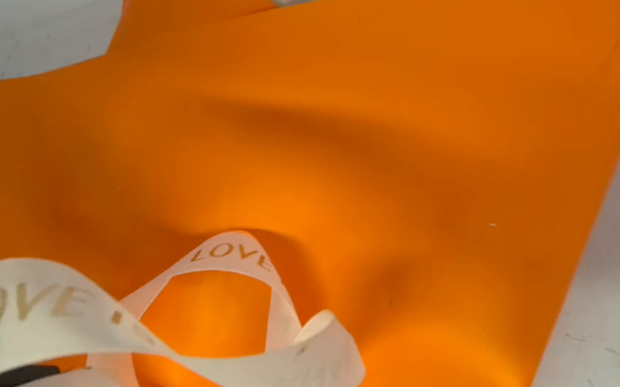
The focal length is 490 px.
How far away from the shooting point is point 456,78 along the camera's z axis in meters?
0.181

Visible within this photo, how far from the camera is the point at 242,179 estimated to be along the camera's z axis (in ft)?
0.664

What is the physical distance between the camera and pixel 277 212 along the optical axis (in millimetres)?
197

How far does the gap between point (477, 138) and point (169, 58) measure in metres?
0.132

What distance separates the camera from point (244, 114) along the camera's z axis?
20.0cm

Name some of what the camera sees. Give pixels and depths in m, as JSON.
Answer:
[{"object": "cream fabric ribbon", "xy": [29, 308], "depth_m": 0.114}]

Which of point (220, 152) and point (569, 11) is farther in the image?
point (220, 152)

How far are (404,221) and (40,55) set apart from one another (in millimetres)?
277

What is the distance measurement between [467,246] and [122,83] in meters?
0.161

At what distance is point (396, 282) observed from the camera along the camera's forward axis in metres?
0.176

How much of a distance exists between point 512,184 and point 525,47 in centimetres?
4.9

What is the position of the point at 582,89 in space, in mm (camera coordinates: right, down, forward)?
(101, -36, 169)

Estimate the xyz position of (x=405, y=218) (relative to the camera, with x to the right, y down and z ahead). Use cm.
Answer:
(3.6, 0.8, 17.8)

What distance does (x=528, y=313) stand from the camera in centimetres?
16.4

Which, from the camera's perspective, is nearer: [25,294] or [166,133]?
[25,294]

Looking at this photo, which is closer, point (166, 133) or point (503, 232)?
point (503, 232)

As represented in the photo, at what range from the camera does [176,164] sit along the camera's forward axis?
0.214m

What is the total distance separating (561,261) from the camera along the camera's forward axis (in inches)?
6.50
